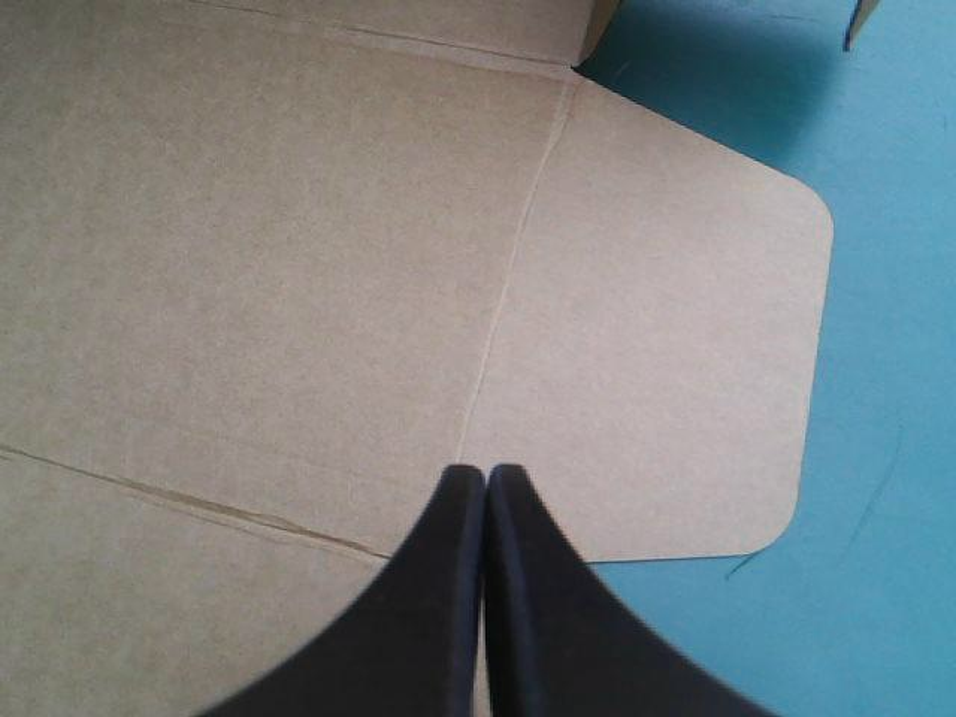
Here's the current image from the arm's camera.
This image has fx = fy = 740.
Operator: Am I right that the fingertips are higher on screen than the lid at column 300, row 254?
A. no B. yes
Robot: A
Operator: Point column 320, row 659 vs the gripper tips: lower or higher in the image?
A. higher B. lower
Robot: B
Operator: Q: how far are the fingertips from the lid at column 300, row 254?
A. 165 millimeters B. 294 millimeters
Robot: A
